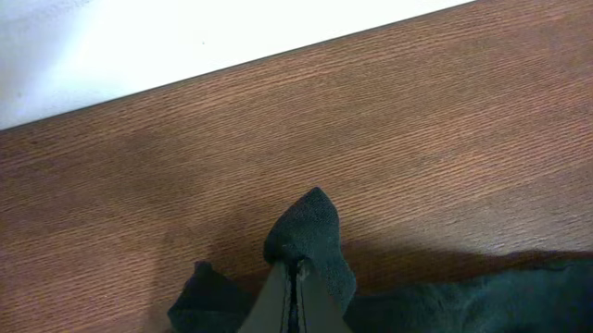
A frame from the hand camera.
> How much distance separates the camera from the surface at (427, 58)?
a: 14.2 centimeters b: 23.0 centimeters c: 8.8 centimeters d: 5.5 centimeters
b
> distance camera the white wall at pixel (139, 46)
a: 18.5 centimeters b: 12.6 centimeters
a
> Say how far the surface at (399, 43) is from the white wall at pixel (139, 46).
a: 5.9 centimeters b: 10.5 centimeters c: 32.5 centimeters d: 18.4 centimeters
d
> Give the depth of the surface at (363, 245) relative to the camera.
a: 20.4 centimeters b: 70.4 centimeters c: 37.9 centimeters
a
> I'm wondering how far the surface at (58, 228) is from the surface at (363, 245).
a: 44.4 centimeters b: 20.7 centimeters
b
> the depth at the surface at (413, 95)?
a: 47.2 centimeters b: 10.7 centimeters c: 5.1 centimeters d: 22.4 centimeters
d
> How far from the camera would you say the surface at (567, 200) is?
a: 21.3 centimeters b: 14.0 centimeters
a
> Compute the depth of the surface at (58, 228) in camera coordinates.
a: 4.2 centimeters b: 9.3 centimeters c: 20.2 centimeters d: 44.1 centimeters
c
